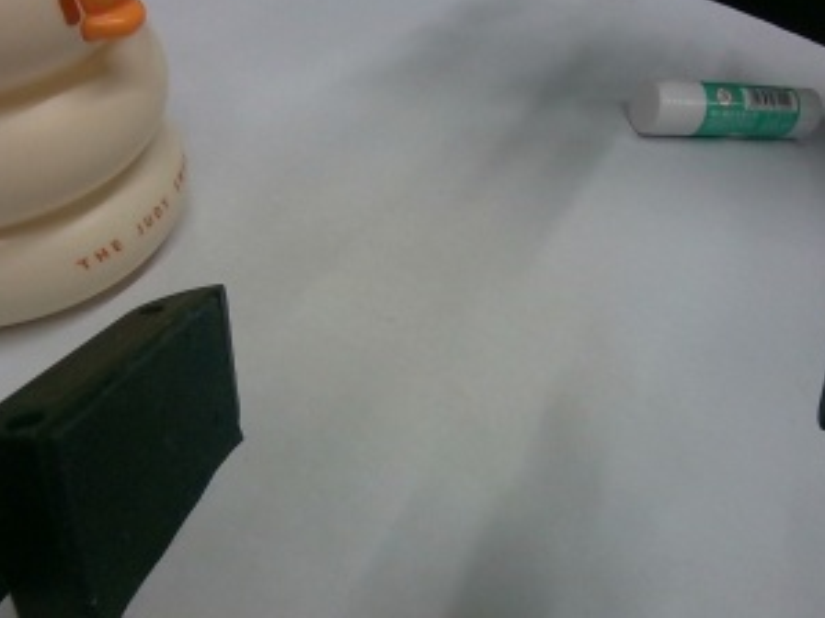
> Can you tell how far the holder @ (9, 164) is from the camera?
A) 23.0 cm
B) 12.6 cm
B
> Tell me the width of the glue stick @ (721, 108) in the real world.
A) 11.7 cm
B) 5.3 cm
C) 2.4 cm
C
